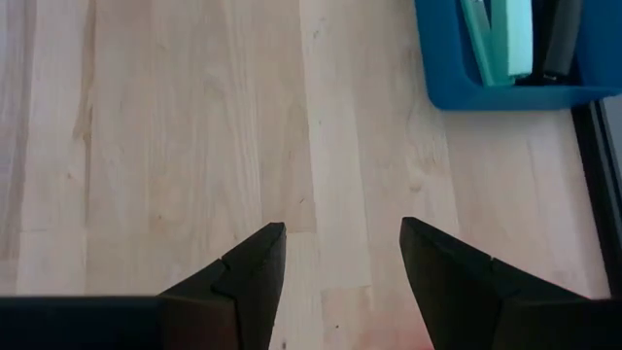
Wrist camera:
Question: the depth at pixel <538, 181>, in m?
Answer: about 0.328 meters

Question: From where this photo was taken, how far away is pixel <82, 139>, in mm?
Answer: about 263 millimeters

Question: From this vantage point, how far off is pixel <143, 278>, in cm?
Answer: about 25.2 centimeters

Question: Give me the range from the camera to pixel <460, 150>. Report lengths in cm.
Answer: about 32.0 centimeters

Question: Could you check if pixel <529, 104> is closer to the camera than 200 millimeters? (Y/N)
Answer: N

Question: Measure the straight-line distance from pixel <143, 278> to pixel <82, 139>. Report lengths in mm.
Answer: about 128 millimeters

